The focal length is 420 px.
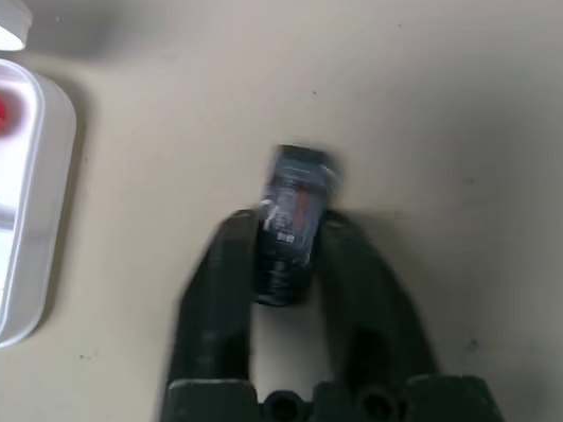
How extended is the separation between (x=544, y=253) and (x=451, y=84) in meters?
0.055

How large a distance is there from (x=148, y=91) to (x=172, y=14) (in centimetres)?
2.7

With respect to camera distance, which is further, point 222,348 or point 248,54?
point 248,54

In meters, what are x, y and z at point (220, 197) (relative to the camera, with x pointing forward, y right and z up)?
(0.129, -0.019, 0.004)

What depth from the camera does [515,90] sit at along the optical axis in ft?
0.410

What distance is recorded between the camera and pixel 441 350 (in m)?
0.123

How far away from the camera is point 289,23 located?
0.130 m

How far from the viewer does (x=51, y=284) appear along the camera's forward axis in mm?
130

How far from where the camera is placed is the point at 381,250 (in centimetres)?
12.7

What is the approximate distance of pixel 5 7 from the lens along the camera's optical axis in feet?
0.327

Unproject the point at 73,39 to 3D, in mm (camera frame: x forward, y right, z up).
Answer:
(135, -71, 58)

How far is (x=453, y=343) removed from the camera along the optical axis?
12.3 centimetres

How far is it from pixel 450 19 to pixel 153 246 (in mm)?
114

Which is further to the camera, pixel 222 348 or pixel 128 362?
pixel 128 362

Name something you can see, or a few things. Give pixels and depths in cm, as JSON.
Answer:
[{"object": "tiny black-grey block", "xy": [293, 203], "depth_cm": 11.2}]

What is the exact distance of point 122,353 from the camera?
0.416 ft

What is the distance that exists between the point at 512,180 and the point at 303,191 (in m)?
0.062
